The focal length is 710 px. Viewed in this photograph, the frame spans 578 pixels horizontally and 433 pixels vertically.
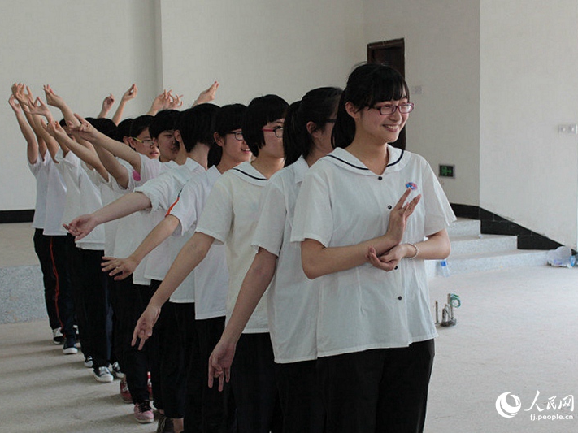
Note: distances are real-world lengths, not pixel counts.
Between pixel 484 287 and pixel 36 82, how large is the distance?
568cm

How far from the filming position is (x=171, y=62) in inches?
351

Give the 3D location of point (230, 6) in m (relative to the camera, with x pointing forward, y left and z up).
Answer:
(9.29, 0.76, 2.75)

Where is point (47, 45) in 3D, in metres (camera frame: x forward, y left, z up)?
(8.56, 2.89, 2.05)

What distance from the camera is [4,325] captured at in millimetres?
5591

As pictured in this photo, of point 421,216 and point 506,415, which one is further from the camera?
point 506,415

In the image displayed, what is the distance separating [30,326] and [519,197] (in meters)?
5.57

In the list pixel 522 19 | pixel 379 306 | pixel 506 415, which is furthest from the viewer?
pixel 522 19

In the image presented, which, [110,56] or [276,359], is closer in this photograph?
[276,359]

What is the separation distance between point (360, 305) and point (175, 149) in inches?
67.8

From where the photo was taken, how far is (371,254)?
5.37ft

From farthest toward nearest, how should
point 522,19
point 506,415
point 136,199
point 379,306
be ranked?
point 522,19
point 506,415
point 136,199
point 379,306

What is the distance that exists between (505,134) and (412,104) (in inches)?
273

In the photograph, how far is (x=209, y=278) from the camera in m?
2.54

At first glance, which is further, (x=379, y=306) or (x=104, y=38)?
(x=104, y=38)

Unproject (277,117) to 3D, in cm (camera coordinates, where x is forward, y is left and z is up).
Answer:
(223, 4, 31)

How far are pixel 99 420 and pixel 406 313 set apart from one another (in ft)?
7.28

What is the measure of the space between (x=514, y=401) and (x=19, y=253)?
446 cm

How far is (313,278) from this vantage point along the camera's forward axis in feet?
5.68

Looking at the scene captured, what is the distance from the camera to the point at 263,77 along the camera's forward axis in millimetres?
9617

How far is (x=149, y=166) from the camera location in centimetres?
340

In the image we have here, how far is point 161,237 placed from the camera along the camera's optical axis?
2501mm

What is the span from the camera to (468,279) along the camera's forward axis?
713 cm
